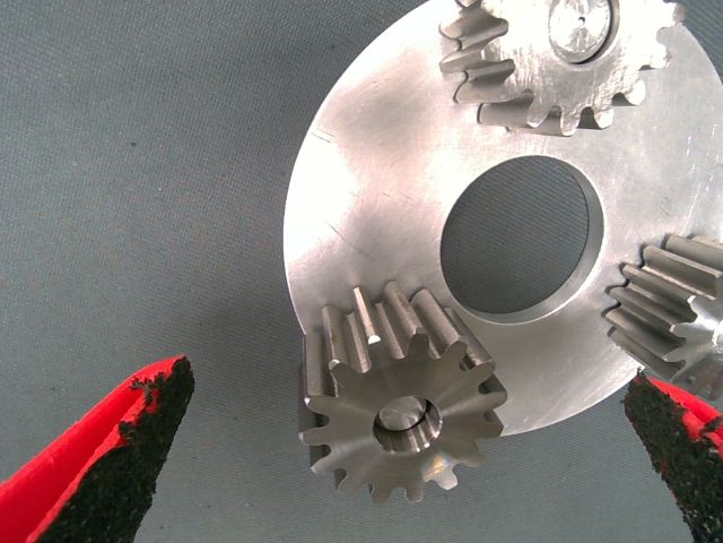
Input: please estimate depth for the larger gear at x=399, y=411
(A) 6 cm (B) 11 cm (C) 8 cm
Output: (B)
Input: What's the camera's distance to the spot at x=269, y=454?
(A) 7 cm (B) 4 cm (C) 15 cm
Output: (C)
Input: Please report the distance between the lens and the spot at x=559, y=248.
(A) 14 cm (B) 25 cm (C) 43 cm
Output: (A)
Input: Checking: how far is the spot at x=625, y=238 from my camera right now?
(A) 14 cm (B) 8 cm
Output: (A)
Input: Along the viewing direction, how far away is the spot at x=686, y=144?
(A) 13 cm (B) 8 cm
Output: (A)
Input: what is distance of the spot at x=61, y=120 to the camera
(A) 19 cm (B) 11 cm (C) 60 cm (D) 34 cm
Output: (B)
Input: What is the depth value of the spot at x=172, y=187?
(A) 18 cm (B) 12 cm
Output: (B)
